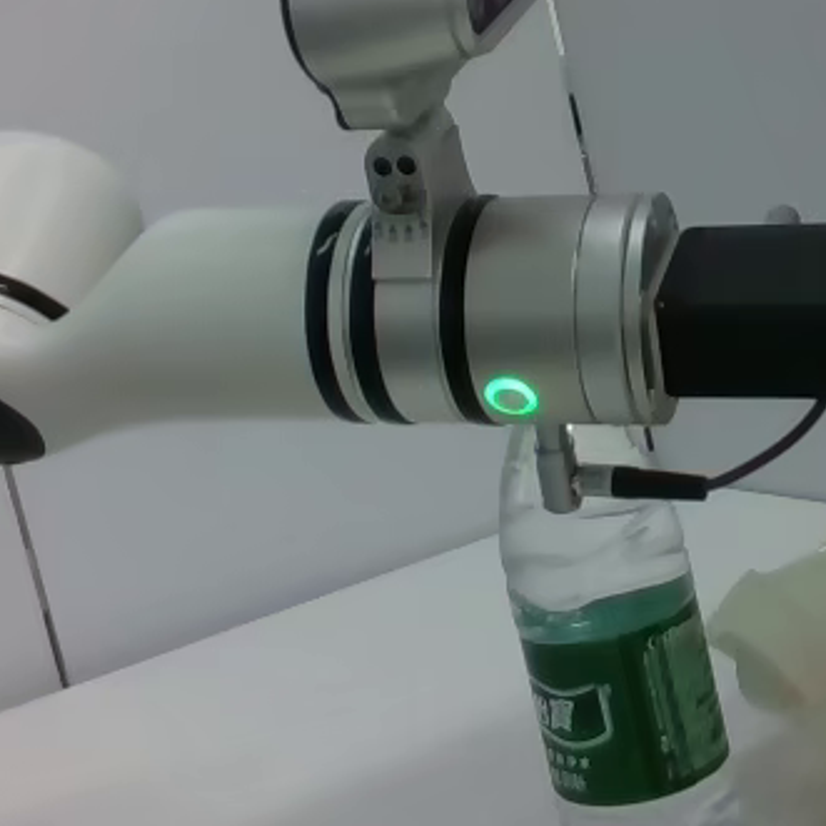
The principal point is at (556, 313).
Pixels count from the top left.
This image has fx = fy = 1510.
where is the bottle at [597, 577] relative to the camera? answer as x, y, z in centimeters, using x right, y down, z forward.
(1.3, 8.3, 47.5)
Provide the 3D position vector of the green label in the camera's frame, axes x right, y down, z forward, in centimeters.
(2.3, 12.6, 47.6)
